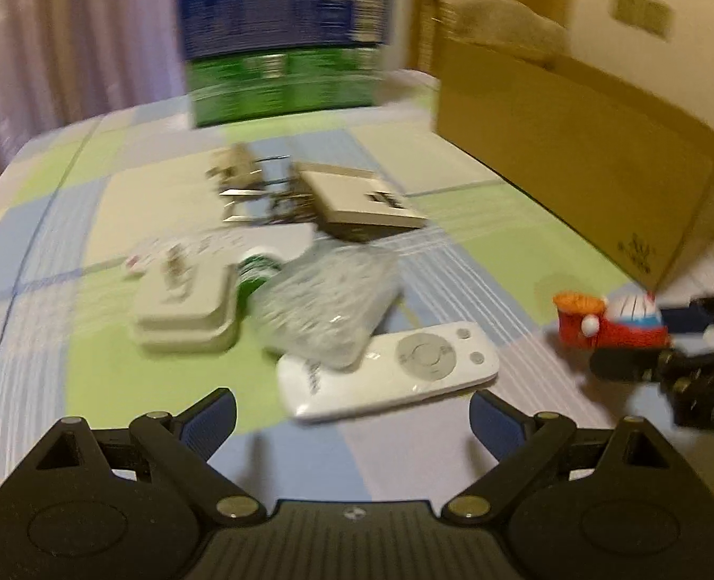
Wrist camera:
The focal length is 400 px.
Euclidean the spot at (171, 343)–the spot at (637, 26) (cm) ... 108.3
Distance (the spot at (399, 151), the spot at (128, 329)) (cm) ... 35.4
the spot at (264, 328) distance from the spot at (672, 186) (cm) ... 30.0
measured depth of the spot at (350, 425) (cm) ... 20.1
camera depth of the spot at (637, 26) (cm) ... 59.6
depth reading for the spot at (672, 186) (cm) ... 21.6
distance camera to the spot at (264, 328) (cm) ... 21.6
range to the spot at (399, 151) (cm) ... 45.3
